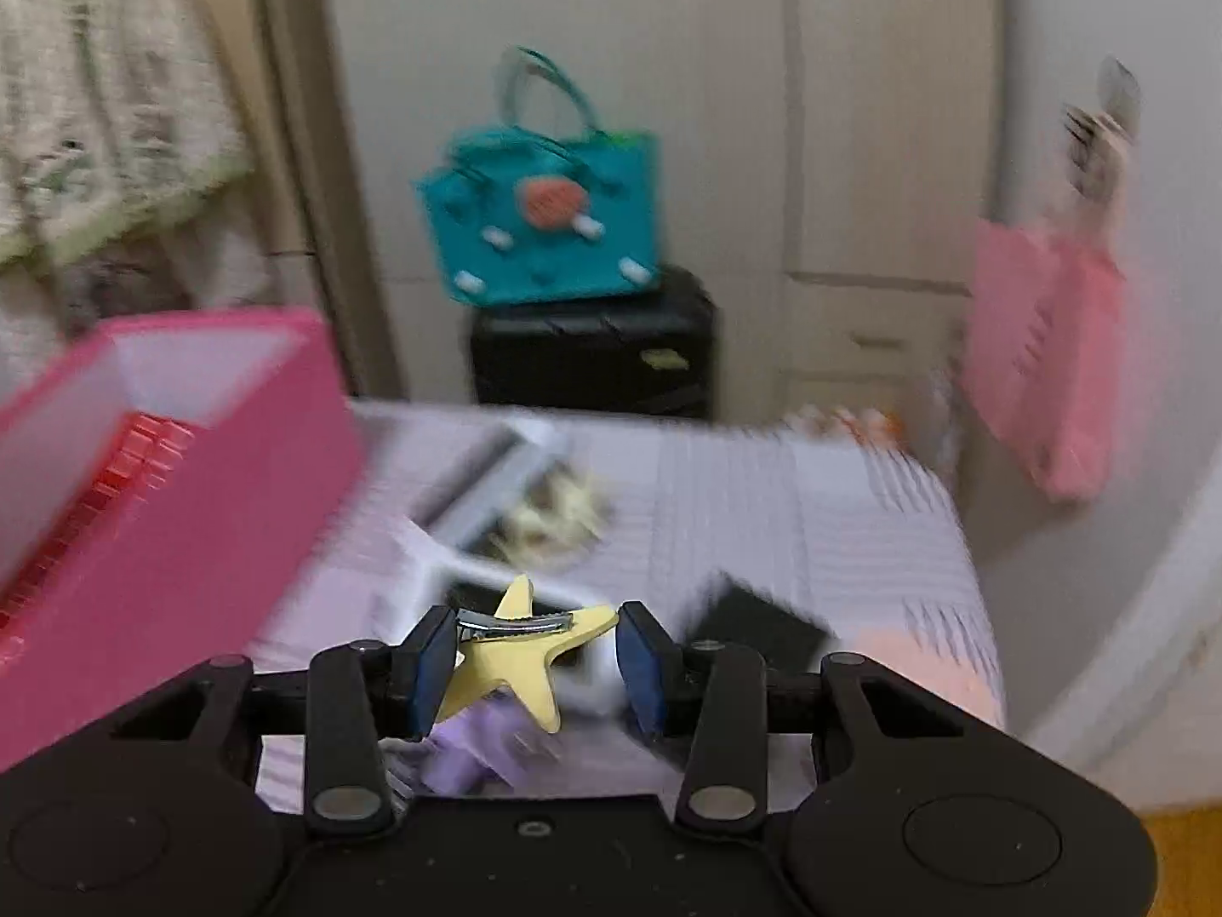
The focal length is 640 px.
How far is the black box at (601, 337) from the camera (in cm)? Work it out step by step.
Actual span ≈ 33.1 cm
Edge pixels: (471, 327), (715, 346)
Apparent span = √((715 − 471)² + (346 − 327)²) = 245 px
Distance from the camera = focal length × actual span / apparent span = 640 × 33.1 / 245 = 86.5 cm
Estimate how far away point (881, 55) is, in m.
0.666
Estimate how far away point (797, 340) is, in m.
0.993
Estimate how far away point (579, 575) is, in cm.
30.5
